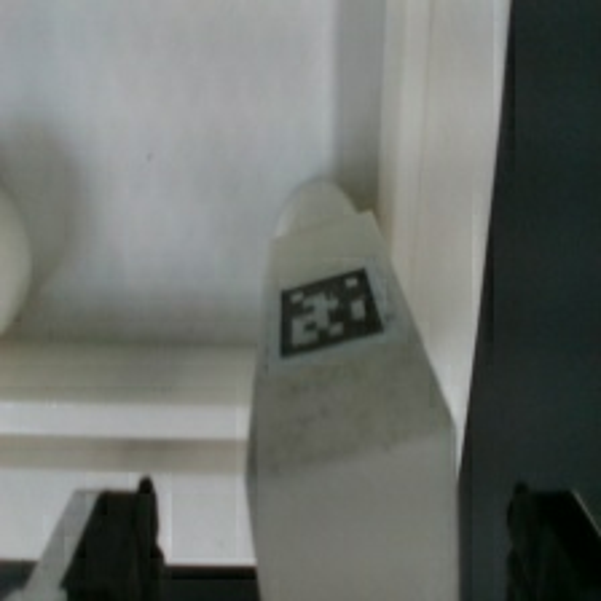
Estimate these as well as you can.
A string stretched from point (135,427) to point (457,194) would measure 4.1 inches.
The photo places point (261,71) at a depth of 5.4 inches.
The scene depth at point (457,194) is 4.7 inches.
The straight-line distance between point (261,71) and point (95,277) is 2.8 inches.
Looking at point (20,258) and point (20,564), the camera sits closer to point (20,258).
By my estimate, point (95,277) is 5.9 inches from the camera.
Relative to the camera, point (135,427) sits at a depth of 5.3 inches.
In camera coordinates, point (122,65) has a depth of 5.3 inches.
